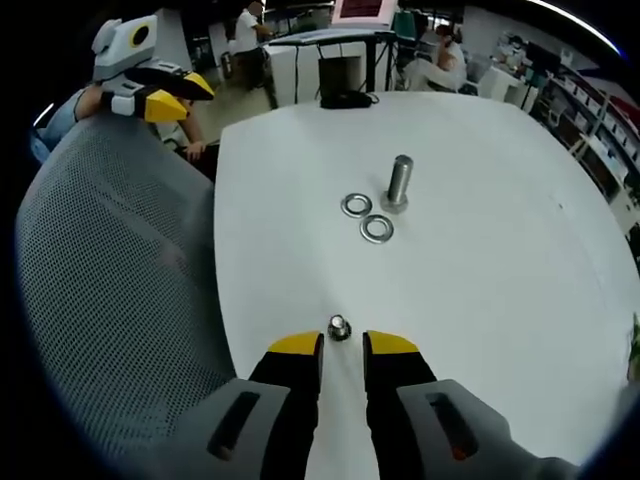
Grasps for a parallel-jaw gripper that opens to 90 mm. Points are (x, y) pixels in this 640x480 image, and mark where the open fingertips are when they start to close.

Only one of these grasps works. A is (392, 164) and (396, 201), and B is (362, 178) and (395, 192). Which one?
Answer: A

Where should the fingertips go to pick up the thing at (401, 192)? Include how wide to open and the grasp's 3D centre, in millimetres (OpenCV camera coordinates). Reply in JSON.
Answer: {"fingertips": [[382, 174], [416, 190]], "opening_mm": 41, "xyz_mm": [70, -61, 214]}

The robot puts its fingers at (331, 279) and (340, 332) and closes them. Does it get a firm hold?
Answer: No

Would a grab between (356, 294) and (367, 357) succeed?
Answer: No

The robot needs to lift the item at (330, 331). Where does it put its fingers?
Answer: [[338, 355], [340, 302]]

